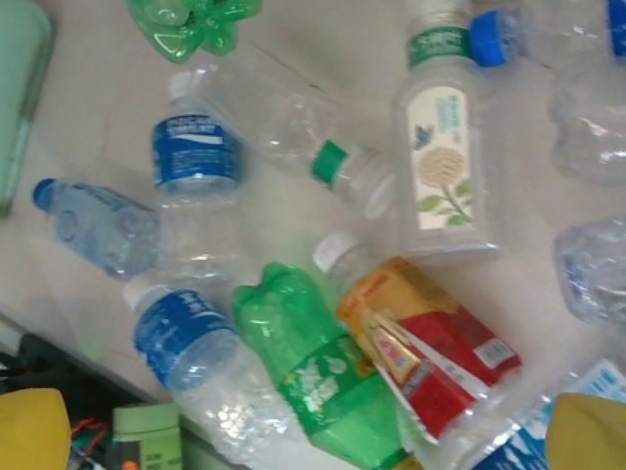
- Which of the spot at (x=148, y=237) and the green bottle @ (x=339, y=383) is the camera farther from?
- The spot at (x=148, y=237)
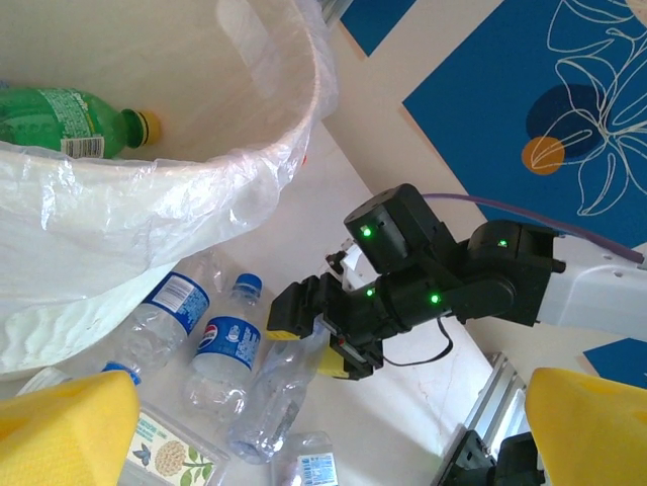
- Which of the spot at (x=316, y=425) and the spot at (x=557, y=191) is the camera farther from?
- The spot at (x=557, y=191)
